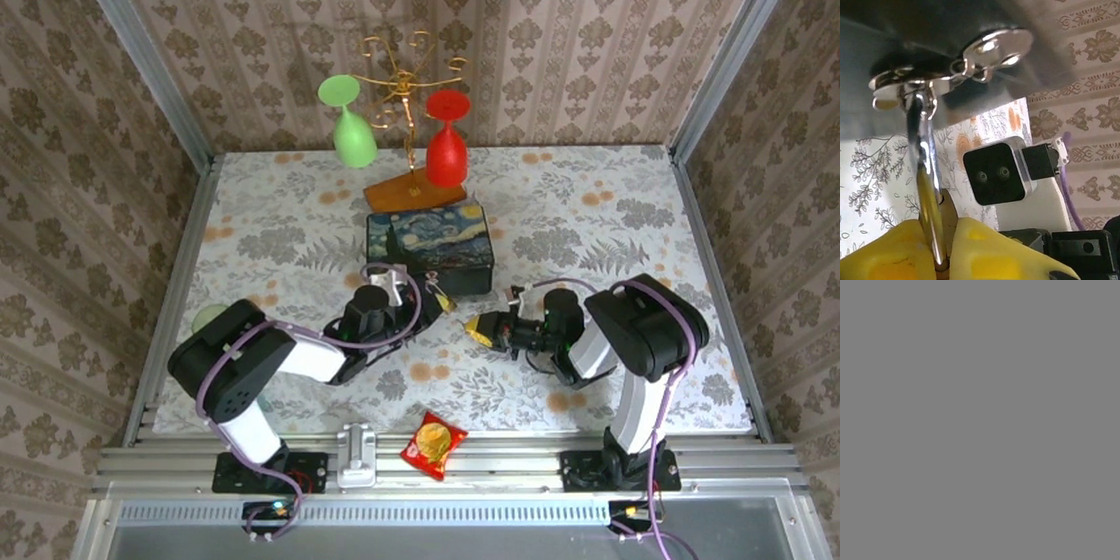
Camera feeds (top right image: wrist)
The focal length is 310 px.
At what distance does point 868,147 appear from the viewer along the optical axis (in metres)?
0.182

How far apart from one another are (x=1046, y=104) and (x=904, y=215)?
537mm

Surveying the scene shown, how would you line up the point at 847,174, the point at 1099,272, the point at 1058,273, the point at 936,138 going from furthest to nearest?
the point at 936,138, the point at 1099,272, the point at 847,174, the point at 1058,273

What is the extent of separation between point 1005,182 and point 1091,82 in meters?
0.516

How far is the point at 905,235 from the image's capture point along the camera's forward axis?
3.17 inches

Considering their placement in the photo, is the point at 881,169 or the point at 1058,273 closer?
the point at 1058,273

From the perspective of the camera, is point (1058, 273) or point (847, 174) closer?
point (1058, 273)

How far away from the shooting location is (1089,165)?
0.662m

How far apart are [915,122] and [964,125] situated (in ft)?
0.833

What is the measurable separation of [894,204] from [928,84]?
140 millimetres

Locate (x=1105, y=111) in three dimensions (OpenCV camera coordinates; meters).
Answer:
(0.248, -0.059, 0.653)

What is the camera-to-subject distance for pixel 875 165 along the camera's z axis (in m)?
0.186

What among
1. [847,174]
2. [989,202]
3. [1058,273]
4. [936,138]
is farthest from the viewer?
[936,138]

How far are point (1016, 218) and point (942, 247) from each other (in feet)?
0.506

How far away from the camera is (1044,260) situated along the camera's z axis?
71mm

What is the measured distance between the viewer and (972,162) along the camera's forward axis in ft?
0.732

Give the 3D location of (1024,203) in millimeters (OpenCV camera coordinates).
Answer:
(30, 44, 224)

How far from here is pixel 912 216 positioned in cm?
21.6

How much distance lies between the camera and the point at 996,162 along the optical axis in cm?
21.5

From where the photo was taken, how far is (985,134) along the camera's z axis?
38.8cm

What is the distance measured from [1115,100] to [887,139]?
0.558 m

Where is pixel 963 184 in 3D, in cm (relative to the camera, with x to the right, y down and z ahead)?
(-1.7, 4.4, 30.6)

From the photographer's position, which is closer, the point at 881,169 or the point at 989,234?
the point at 989,234
